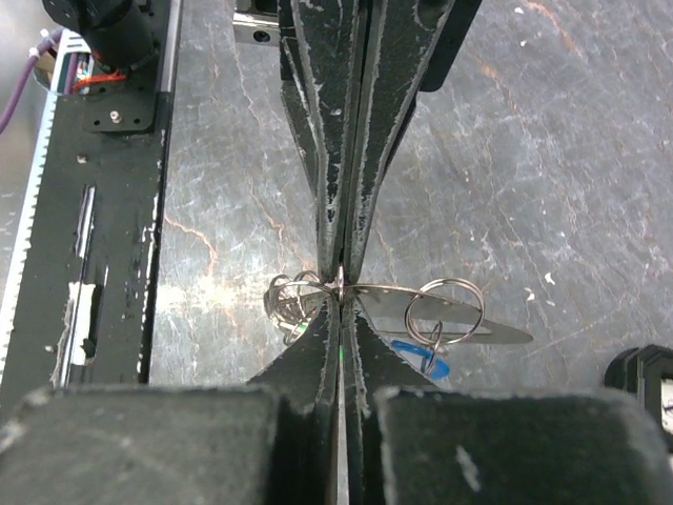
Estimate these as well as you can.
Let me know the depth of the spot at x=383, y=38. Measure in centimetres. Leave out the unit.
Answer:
11.3
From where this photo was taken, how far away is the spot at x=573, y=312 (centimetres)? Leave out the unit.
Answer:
38.9
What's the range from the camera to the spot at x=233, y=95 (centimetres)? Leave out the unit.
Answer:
47.5
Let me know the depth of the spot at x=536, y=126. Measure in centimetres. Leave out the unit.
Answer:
45.3
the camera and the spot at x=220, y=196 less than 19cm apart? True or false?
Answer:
false
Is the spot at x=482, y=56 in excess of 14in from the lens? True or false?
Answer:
true
